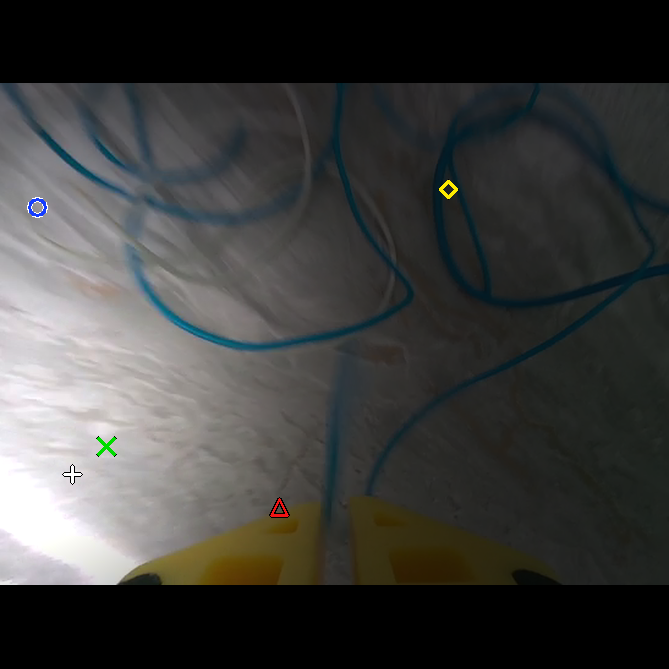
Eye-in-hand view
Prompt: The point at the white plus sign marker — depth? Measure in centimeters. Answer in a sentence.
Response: The camera depth at the point at the white plus sign marker is 13 cm.

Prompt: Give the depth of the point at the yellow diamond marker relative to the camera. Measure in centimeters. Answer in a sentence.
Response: The range from the camera to the point at the yellow diamond marker is 15 cm.

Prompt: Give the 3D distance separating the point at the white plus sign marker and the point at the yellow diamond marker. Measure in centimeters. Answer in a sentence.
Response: The Euclidean distance from the point at the white plus sign marker to the point at the yellow diamond marker measures 14 cm.

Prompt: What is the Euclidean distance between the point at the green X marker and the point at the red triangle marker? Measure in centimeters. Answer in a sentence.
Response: The estimated distance from the point at the red triangle marker to the point at the green X marker is 5 cm.

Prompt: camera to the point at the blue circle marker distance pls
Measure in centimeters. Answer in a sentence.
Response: Looking through the camera, the point at the blue circle marker is about 13 cm away.

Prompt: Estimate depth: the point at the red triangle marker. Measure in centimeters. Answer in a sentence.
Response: The photo places the point at the red triangle marker at a depth of 14 cm.

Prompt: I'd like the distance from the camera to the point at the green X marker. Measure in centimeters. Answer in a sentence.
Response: In this image, the depth of the point at the green X marker is roughly 13 cm.

